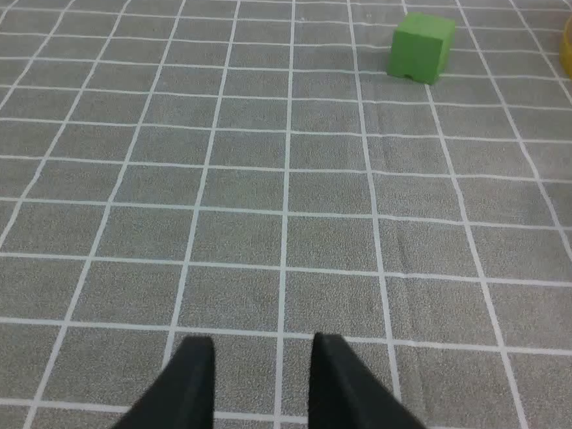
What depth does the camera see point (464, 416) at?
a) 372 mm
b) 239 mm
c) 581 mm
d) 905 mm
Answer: b
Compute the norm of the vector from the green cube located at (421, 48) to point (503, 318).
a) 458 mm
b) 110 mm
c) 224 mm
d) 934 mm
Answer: c
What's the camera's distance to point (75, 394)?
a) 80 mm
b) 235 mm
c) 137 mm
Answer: b
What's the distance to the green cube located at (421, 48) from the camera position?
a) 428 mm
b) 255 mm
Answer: a
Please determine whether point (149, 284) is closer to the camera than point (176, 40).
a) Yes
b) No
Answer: a
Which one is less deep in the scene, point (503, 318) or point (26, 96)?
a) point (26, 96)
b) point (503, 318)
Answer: b
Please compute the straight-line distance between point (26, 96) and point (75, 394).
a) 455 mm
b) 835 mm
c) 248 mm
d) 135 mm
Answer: c
